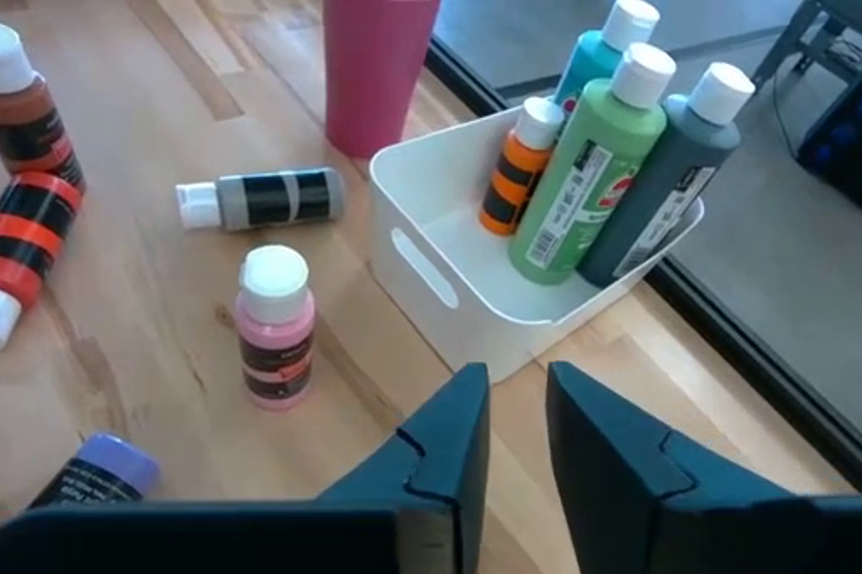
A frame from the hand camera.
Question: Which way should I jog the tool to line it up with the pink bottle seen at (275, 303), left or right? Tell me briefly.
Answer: Left, that's it.

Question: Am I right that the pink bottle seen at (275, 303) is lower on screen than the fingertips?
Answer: No.

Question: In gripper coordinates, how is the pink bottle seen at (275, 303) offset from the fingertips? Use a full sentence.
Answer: Go 9.2 cm to the left, 2.5 cm down and 10.9 cm forward.

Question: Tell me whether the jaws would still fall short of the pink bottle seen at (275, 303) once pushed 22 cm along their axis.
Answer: No

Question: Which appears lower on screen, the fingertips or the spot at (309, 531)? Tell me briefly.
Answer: In the picture, the spot at (309, 531) appears lower than the fingertips.

